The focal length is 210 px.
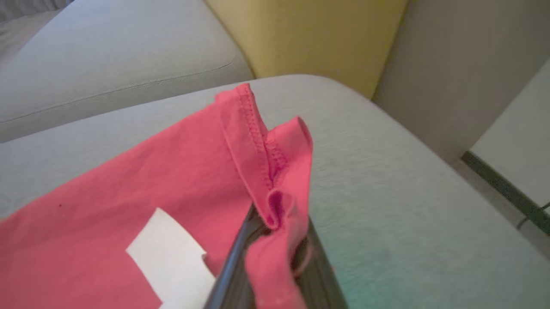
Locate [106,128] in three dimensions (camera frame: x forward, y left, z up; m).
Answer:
(0.237, 0.193, 0.050)

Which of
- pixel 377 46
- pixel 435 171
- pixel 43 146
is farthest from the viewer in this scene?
pixel 377 46

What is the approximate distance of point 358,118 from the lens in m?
0.25

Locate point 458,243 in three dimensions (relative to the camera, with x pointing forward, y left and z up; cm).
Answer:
(14.7, -13.1, -5.1)

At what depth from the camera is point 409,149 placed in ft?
0.71

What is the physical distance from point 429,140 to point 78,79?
2.418ft

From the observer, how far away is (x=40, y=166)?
19.4cm

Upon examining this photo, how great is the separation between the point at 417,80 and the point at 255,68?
358mm

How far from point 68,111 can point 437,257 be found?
1.771ft

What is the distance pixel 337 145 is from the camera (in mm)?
210

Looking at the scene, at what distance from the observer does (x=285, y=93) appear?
0.28 meters

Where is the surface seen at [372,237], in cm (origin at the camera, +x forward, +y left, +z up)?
(14.9, -6.9, -4.7)

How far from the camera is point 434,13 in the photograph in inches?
15.07

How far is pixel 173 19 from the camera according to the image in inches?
20.72

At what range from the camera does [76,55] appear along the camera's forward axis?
0.40m

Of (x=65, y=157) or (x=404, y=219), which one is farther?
(x=65, y=157)

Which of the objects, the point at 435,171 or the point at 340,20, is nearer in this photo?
the point at 435,171

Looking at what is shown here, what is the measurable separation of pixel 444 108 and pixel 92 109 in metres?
0.68

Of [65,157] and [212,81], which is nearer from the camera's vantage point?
[65,157]

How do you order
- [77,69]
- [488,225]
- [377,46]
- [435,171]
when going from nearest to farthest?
1. [488,225]
2. [435,171]
3. [77,69]
4. [377,46]

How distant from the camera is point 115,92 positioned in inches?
14.52

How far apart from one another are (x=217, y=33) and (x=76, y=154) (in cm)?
42.4

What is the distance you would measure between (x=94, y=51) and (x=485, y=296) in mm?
652
